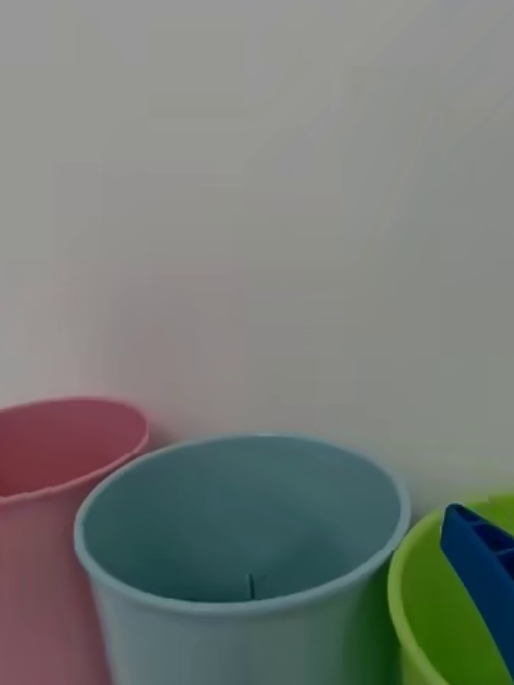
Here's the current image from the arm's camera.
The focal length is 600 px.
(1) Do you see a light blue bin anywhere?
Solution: Yes
